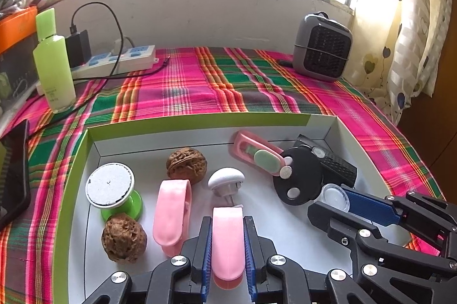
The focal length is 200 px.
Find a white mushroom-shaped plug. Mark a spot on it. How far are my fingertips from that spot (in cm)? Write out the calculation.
Where the fingertips would meet: at (226, 223), depth ≈ 13.1 cm
White mushroom-shaped plug: at (226, 181), depth ≈ 12.9 cm
Forward = object depth - fingertip depth = 12.9 - 13.1 = -0.2 cm
Right of the fingertips ≈ 0.0 cm
Down from the fingertips ≈ -2.9 cm
Straight-line distance = sqrt(forward^2 + right^2 + down^2) = sqrt((-0.2)^2 + 0.0^2 + (-2.9)^2) = 2.9 cm
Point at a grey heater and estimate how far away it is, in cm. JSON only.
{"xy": [323, 42], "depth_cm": 27.3}
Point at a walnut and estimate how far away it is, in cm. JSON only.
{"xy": [124, 238], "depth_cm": 9.1}
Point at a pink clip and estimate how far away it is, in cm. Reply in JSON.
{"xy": [227, 237], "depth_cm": 10.1}
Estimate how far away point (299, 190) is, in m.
0.139
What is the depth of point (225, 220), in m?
0.108
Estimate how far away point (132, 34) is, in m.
0.362
